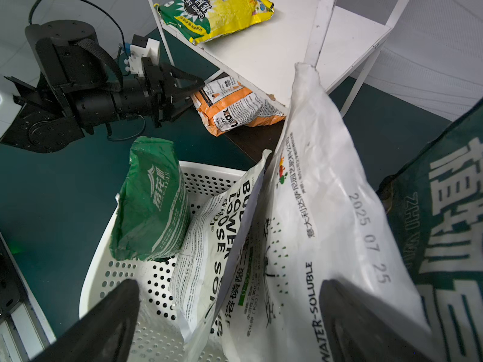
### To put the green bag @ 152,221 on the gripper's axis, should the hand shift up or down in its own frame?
down

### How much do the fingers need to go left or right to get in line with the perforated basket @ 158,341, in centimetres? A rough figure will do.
left by 9 centimetres

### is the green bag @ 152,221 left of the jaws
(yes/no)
yes

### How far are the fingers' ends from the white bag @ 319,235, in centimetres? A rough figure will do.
roughly 6 centimetres

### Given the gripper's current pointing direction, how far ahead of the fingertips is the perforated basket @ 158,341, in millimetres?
roughly 85 millimetres

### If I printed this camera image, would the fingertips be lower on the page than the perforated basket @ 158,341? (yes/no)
no

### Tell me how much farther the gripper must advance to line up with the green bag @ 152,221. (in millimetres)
roughly 108 millimetres

